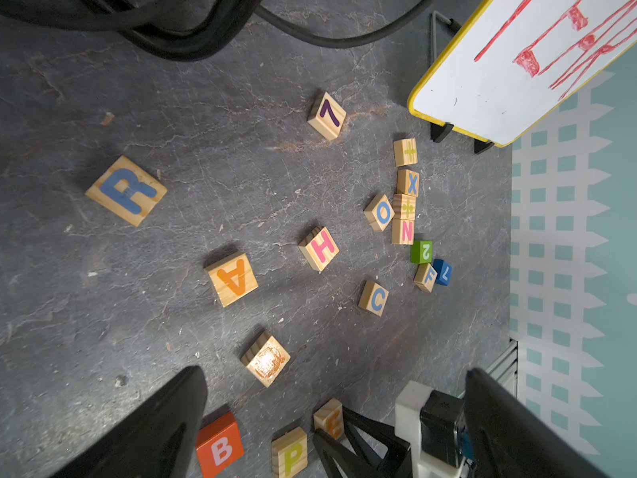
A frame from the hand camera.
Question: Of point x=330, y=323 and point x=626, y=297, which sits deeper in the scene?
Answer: Point x=626, y=297

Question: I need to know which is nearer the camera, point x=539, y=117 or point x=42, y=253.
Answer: Point x=42, y=253

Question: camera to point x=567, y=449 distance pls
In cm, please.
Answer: 6.0 centimetres

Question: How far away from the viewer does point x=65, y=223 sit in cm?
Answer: 16.3 centimetres

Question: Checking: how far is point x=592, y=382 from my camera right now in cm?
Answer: 53.4 centimetres

